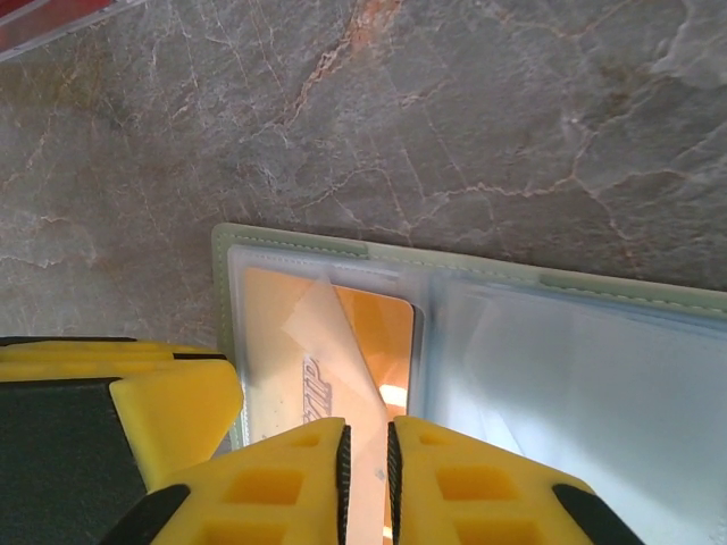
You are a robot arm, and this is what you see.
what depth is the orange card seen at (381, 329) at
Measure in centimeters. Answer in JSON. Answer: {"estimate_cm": 11.4}
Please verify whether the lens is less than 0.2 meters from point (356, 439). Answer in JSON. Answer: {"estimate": true}
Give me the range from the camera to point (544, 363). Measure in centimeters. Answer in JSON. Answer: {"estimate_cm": 9.6}
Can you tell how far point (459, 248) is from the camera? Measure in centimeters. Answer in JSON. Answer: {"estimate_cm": 10.7}
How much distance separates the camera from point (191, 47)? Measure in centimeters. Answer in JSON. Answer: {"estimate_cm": 13.4}
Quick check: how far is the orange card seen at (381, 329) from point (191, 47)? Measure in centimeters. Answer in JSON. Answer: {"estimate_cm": 10.3}
